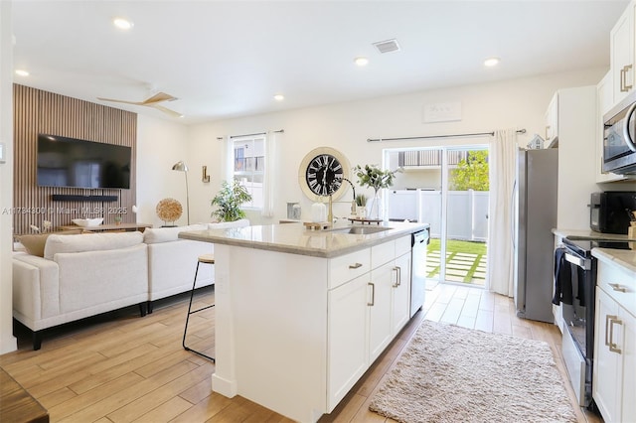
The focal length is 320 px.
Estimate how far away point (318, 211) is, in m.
2.65
